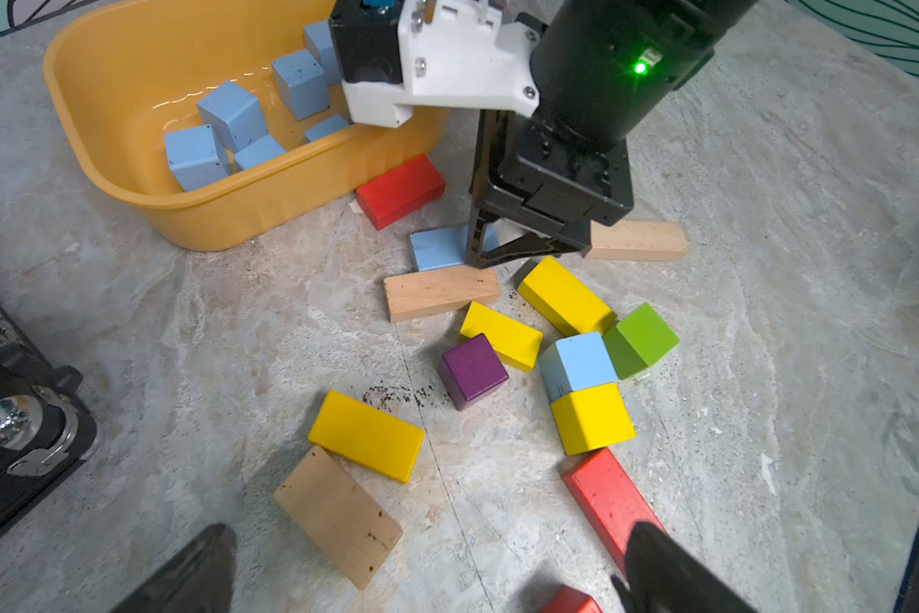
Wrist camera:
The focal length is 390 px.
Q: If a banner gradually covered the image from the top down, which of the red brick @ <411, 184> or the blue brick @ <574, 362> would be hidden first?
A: the red brick
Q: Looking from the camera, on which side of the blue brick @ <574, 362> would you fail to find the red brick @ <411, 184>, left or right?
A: right
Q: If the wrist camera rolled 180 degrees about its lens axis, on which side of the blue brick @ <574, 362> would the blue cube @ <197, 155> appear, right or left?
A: right
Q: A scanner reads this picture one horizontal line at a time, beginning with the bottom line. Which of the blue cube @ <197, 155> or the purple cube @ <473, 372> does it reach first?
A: the purple cube
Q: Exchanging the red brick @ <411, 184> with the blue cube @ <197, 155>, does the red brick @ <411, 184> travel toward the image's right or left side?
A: left
